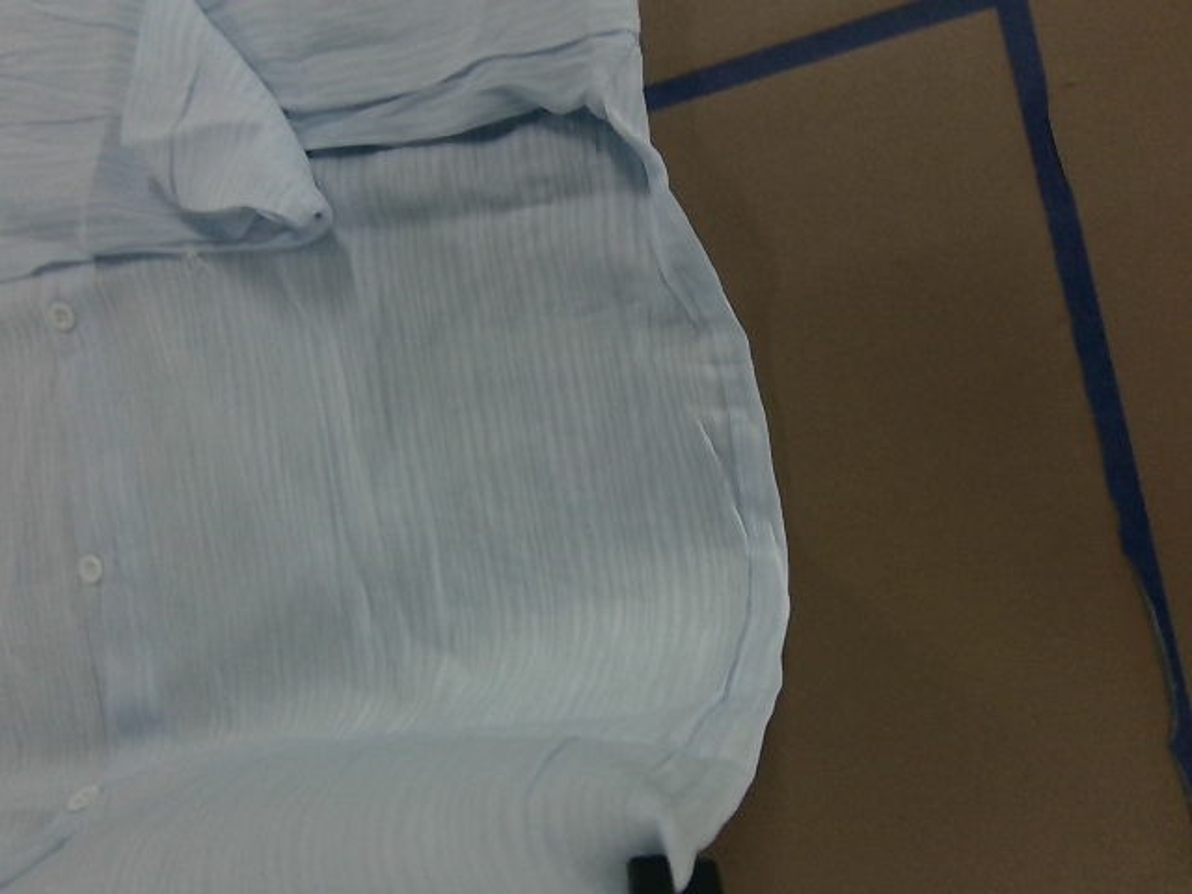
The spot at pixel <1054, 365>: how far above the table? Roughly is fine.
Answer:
0.00 meters
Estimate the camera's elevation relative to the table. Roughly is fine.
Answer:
0.32 meters
